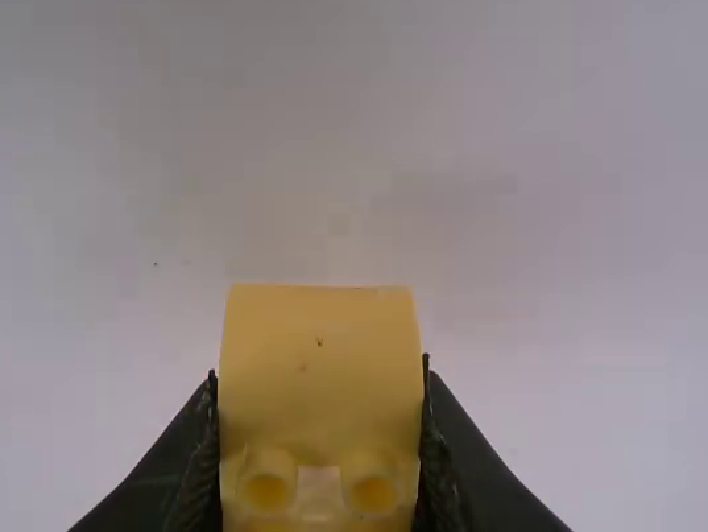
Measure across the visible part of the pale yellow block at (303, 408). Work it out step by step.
True span ≈ 3.0 cm
Opposite edges: (219, 408), (421, 408)
Span in the image = 421 - 219 = 202 px
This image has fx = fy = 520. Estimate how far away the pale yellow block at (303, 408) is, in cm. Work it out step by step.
Distance = focal length × true span / span in the image = 520 × 3.0 / 202 = 7.7 cm
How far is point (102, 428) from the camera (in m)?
0.156
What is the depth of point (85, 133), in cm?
11.6
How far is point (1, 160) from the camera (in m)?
0.117
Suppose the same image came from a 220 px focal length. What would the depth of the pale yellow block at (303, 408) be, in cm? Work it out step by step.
Distance = focal length × true span / span in the image = 220 × 3.0 / 202 = 3.3 cm
